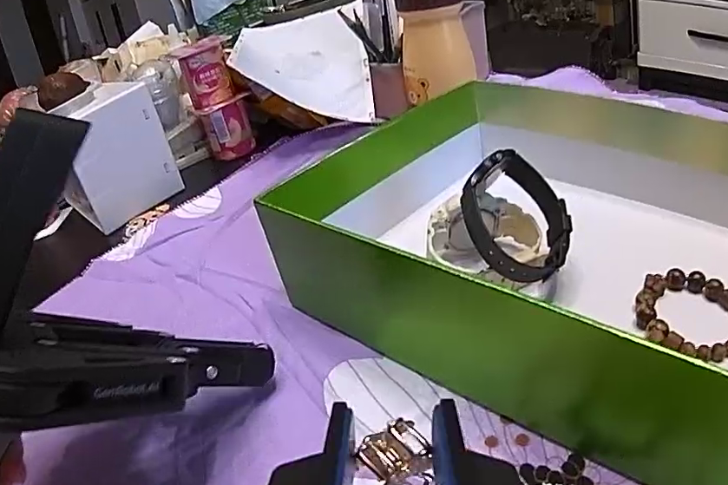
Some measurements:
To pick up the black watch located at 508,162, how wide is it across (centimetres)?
6.8 centimetres, roughly.
